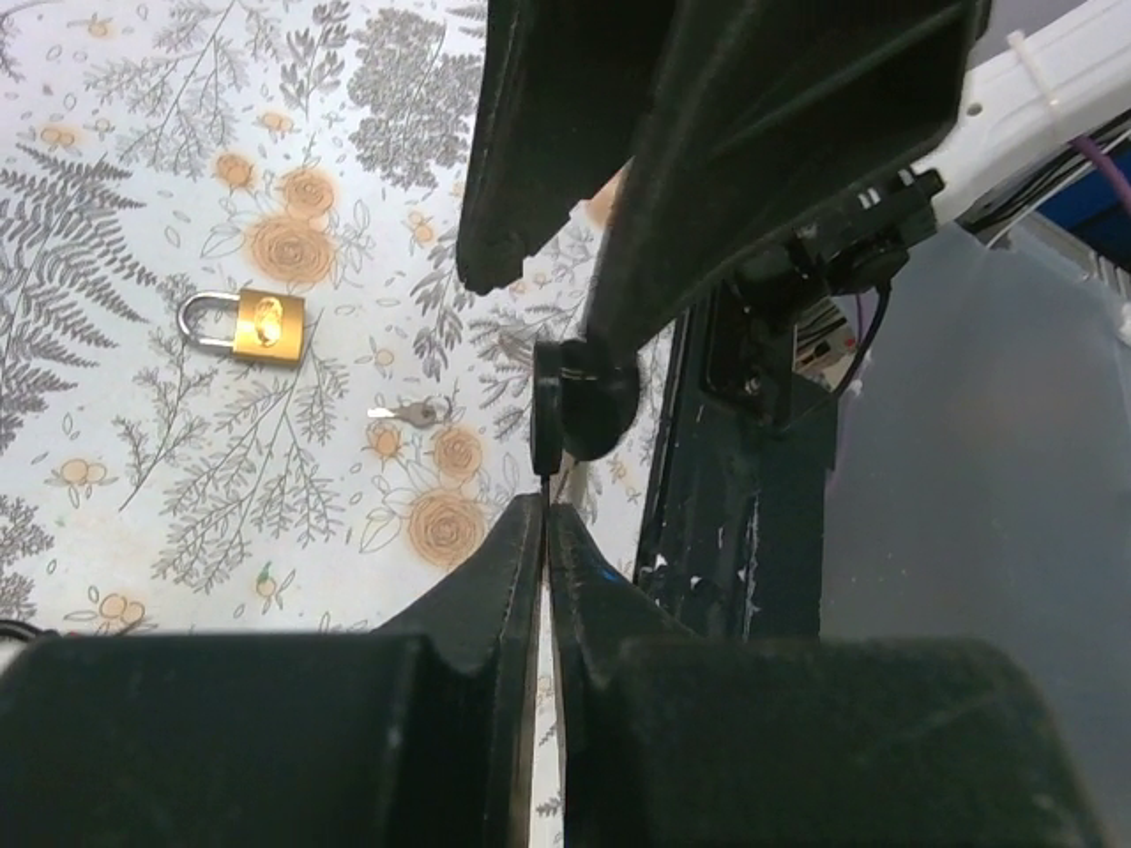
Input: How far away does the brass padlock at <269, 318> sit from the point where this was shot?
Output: 341 mm
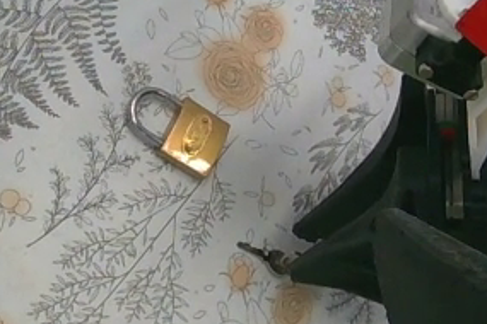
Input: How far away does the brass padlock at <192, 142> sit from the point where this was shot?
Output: 371 mm
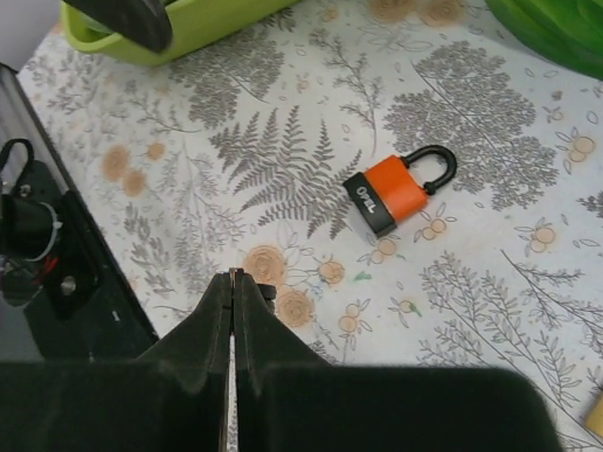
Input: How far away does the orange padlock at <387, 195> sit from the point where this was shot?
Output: 308 mm
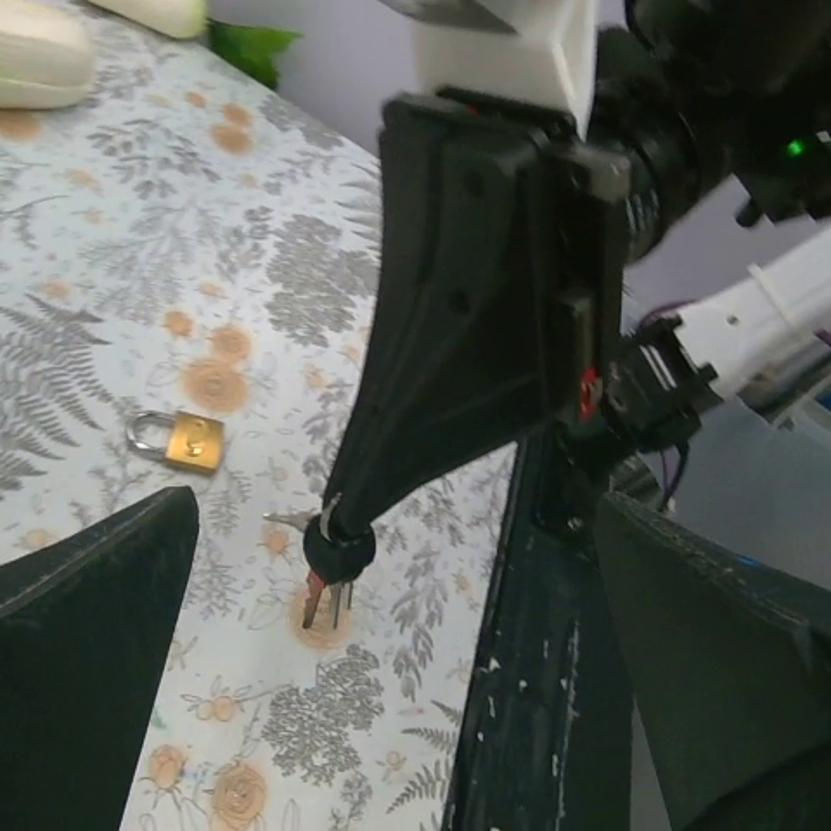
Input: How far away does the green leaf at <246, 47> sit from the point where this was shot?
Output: 670 mm
